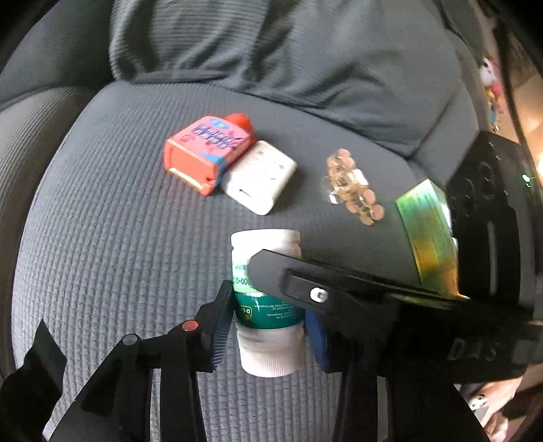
If my eyes are on the grey sofa seat at pixel <102, 238> and I'm where the camera is, should I glance left or right to spot the red-orange flat bottle at pixel <207, 153>? -> Right.
If this photo were flipped vertically, which side would the green-yellow box at pixel <428, 231> be on, left or right? -> Right.
In the camera image, the grey sofa seat at pixel <102, 238> is absent from which side of the white charger block at pixel <260, 177>: right or left? -> Right.
